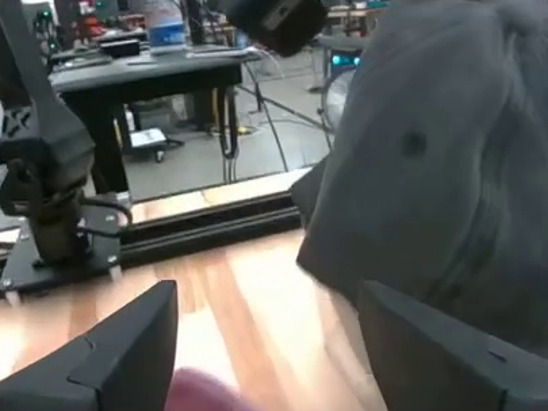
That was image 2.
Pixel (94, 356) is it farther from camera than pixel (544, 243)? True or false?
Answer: False.
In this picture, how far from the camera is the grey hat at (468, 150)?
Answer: 17.8 centimeters.
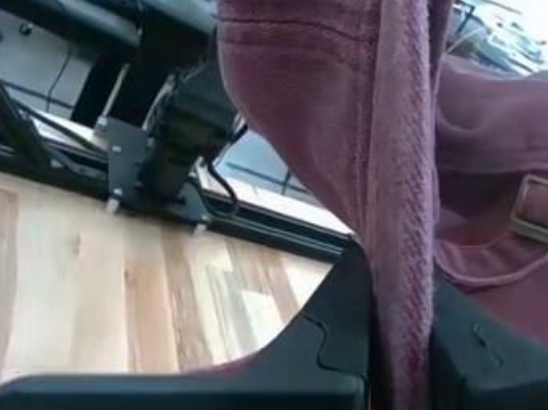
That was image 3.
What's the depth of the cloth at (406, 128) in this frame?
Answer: 8.0 centimeters.
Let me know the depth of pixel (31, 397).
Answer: 3.8 centimeters.
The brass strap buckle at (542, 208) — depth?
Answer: 15.6 centimeters.
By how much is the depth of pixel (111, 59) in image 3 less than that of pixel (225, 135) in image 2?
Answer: 37.1 centimeters.
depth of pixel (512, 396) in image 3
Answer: 4.6 centimeters.
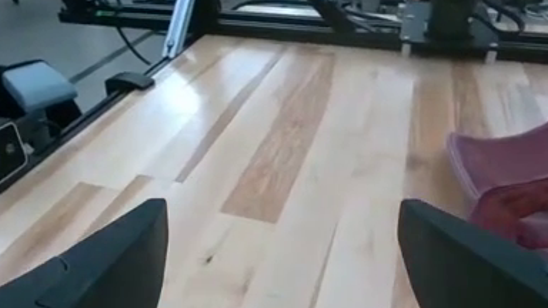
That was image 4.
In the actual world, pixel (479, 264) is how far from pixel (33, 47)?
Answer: 349.5 centimeters.
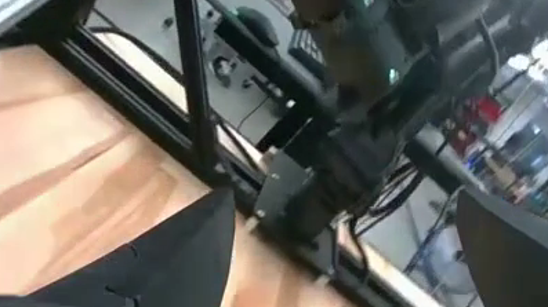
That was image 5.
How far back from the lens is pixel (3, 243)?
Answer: 30.2 centimeters.
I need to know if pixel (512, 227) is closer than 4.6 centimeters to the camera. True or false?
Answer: False.
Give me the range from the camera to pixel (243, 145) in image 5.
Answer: 64.1 centimeters.
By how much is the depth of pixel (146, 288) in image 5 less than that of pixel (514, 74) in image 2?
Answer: 11.3 centimeters.
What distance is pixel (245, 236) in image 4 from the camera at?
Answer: 33.8 centimeters.
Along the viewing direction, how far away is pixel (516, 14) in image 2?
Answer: 18.1 centimeters.
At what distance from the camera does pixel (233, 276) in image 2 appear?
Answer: 44.4 centimeters.
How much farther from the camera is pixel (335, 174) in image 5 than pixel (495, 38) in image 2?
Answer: 31.5 centimeters.
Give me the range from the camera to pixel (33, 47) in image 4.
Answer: 304.4 centimeters.
